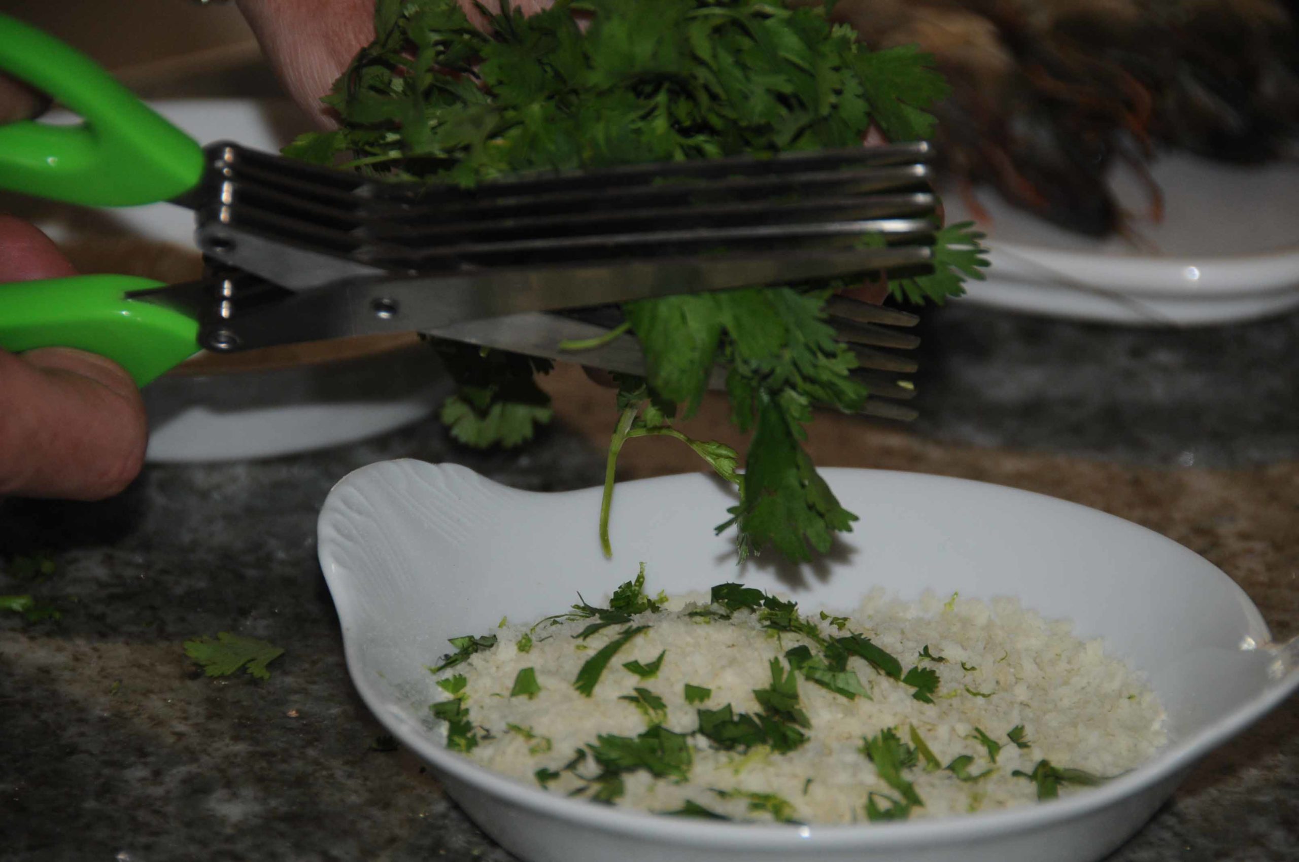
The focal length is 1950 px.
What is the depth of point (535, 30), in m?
0.281
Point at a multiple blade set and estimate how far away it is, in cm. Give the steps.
Location: (548, 253)
Edges: (146, 292), (931, 240)
Span in the image = sqrt((931 - 146)^2 + (292 - 240)^2) = 787 px
Actual span ≈ 10.9 cm
Depth = focal length * actual span / span in the image = 1950 * 10.9 / 787 = 27.0 cm
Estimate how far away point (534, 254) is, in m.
0.271
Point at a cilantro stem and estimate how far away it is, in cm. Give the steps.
Location: (609, 475)
Edges: (604, 557), (627, 408)
Span in the image = sqrt((627 - 604)^2 + (557 - 408)^2) = 151 px
Actual span ≈ 2.3 cm
Depth = focal length * actual span / span in the image = 1950 * 2.3 / 151 = 29.7 cm
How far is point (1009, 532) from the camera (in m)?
0.308
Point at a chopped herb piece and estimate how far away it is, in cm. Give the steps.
Location: (233, 654)
Edges: (184, 650), (282, 654)
Span in the image = sqrt((282 - 184)^2 + (654 - 650)^2) = 98 px
Actual span ≈ 1.5 cm
Depth = focal length * actual span / span in the image = 1950 * 1.5 / 98 = 29.8 cm
